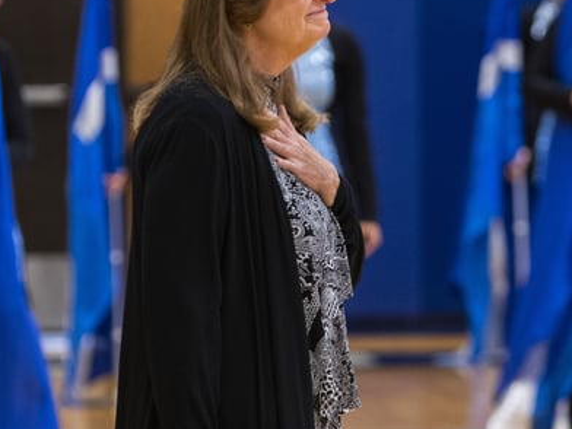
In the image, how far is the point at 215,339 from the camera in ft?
21.9

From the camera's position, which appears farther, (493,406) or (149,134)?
(493,406)

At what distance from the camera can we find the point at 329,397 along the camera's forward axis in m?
7.12

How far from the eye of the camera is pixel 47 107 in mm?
24255

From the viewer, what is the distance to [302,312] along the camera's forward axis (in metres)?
6.88

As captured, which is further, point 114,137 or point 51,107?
point 51,107

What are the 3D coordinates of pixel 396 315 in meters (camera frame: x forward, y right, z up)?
(24.32, 0.61, -0.56)

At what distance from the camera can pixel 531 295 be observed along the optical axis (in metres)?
17.3

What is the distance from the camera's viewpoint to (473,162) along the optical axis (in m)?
21.1

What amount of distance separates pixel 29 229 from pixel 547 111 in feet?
18.9

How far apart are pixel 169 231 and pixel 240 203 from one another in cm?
16

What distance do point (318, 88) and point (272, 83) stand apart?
888 cm

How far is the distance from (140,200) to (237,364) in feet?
0.96

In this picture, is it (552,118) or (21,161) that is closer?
(21,161)

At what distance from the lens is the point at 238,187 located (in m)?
6.76

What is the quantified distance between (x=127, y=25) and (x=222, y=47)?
57.5ft

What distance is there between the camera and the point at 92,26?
19648mm

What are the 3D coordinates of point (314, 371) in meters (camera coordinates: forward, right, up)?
(7.07, 0.05, -0.25)

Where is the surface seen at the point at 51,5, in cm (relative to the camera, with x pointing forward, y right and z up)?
(2436, -129, 116)

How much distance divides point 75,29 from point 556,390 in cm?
780

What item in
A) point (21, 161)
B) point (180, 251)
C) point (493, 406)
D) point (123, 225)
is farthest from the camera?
point (123, 225)

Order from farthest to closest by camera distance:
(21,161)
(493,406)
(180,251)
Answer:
(493,406), (21,161), (180,251)

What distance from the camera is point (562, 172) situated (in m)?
17.3
